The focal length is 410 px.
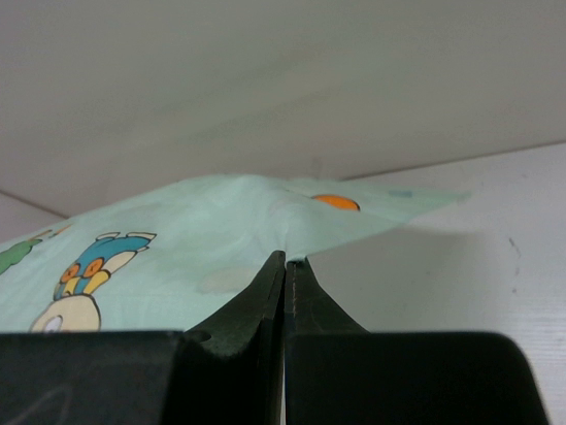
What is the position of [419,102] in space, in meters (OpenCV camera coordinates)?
(0.149, -0.120, 0.435)

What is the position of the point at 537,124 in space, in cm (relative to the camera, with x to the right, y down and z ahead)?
(28.3, -9.8, 43.4)

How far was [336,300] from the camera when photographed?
50.4cm

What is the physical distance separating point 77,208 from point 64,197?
57 millimetres

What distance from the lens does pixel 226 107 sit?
49.1 cm

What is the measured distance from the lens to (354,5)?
0.338m

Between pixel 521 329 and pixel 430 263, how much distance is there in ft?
0.368

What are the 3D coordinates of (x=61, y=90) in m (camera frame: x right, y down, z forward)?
(-0.269, -0.149, 0.502)

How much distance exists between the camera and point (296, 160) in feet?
1.902

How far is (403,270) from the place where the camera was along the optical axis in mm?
471

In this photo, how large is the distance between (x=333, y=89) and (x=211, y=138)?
0.197m

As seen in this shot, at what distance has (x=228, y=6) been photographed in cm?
35.7

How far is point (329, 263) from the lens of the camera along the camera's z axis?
1.739 feet

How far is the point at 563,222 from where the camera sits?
0.398m

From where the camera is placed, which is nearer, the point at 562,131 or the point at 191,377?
the point at 191,377

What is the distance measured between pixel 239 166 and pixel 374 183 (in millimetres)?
204

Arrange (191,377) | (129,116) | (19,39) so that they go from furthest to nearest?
(129,116) > (19,39) > (191,377)

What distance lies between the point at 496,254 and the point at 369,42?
0.255 metres

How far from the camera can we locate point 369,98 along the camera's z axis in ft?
1.443

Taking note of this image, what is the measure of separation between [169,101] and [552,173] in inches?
17.45

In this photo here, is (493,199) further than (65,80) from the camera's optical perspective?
No

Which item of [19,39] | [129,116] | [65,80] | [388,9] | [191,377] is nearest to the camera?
[191,377]
